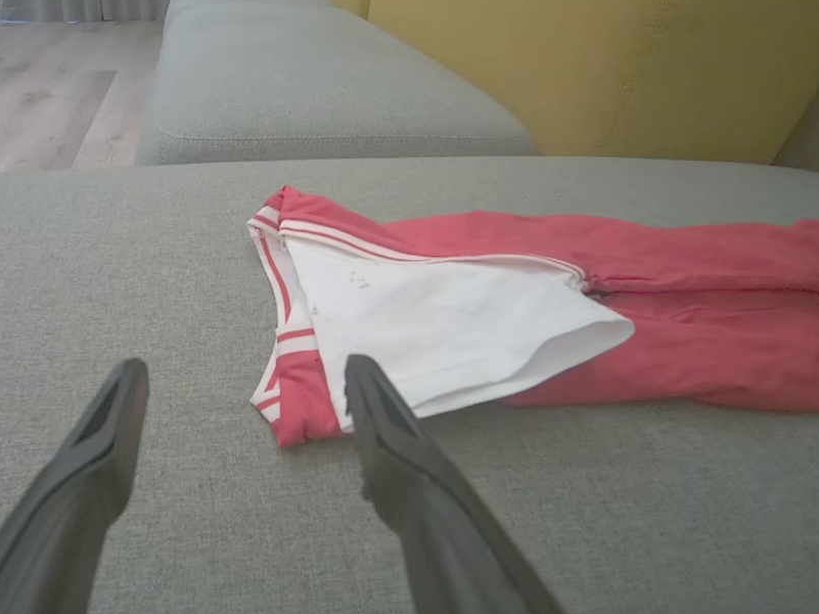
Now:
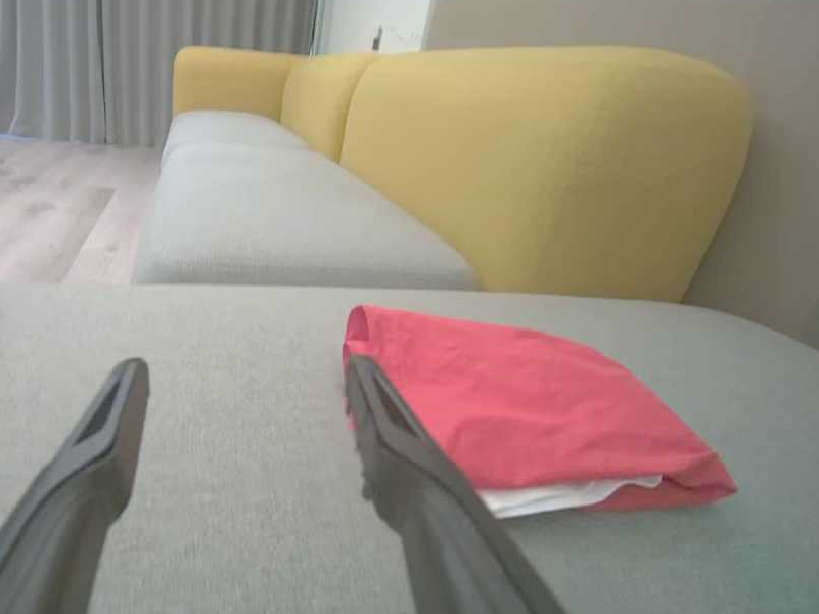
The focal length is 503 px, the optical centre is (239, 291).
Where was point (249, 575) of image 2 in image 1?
[283, 515]
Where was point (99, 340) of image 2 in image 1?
[90, 231]
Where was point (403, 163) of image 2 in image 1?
[441, 12]
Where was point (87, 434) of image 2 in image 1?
on the gripper
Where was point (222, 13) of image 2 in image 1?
out of view
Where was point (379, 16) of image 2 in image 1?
out of view
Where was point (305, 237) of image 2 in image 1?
[330, 104]
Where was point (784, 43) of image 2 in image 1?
out of view
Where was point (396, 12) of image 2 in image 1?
out of view
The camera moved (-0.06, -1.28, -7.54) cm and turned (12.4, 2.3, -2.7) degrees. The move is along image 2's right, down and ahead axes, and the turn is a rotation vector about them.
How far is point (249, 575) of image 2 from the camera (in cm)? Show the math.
Same point in image 1: (283, 515)
Lens distortion: small
Corrected for the turn = (283, 515) rotated by (-12.4, -2.3, 2.7) degrees = (252, 663)
Parallax in y = 663 - 575 = 88 px
Pixels from centre = 663 - 291 = 372 px
Depth = (focal length * move down - pixels from centre * move ahead) / parallax = (503 * (-1.28) - 372 * (-7.54)) / 88 = (-643.84 - (-2804.88)) / 88 = 2161.04 / 88 = 24.6 cm
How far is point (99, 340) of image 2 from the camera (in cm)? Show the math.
Same point in image 1: (90, 231)
Lens distortion: small
Corrected for the turn = (90, 231) rotated by (-12.4, -2.3, 2.7) degrees = (69, 333)
Parallax in x = 69 - 99 = -30 px
Pixels from centre = 69 - 239 = -170 px
Depth = (focal length * move right - pixels from centre * move ahead) / parallax = (503 * (-0.06) - (-170) * (-7.54)) / (-30) = (-30.18 - 1281.8) / (-30) = -1311.98 / (-30) = 43.7 cm
